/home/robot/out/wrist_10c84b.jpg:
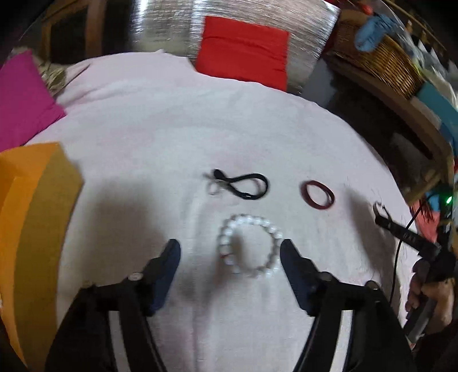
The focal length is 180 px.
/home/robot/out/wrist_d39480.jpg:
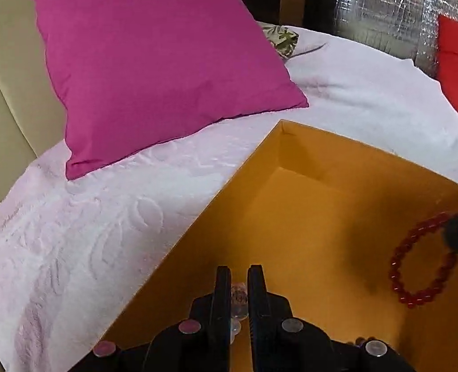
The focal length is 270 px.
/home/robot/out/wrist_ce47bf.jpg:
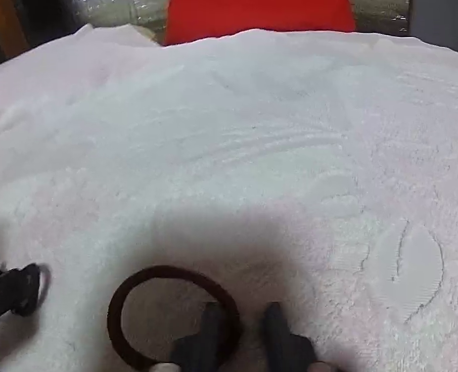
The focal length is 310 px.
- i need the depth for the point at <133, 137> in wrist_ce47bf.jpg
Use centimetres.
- 25.8 cm
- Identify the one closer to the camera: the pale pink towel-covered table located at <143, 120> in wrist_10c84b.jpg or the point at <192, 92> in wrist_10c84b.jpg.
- the pale pink towel-covered table located at <143, 120> in wrist_10c84b.jpg
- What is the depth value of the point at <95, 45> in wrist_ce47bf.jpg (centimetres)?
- 47.8 cm
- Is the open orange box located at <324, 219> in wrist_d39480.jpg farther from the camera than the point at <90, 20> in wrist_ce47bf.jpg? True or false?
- false
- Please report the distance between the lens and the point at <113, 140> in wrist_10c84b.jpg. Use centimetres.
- 21.3 cm
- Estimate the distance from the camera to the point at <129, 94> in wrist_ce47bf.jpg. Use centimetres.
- 35.0 cm
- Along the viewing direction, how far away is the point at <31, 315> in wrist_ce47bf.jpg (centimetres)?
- 14.0 cm
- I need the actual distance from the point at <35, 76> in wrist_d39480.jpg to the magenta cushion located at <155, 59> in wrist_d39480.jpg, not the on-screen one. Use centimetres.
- 20.1 cm
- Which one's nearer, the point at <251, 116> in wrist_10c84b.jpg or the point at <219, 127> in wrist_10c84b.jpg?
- the point at <219, 127> in wrist_10c84b.jpg
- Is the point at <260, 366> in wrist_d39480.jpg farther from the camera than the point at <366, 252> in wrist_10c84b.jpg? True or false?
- false
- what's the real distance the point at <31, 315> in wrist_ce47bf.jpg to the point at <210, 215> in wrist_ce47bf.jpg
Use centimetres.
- 12.1 cm
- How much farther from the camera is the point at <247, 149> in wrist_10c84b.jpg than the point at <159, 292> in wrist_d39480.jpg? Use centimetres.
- 8.8 cm
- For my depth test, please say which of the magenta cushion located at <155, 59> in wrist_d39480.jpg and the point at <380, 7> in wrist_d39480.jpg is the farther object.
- the point at <380, 7> in wrist_d39480.jpg
